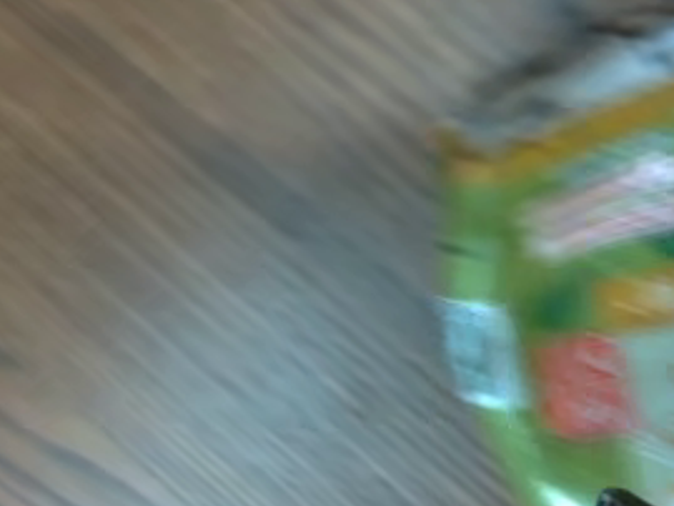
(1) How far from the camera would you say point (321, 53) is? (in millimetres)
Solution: 164 millimetres
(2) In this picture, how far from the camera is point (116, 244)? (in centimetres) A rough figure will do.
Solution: 19 centimetres
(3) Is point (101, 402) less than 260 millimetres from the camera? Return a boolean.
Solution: True
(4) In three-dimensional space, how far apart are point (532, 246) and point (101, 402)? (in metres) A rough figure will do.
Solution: 0.13 metres
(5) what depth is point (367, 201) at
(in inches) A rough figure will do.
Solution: 7 inches
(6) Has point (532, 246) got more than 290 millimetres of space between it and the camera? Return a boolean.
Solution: False
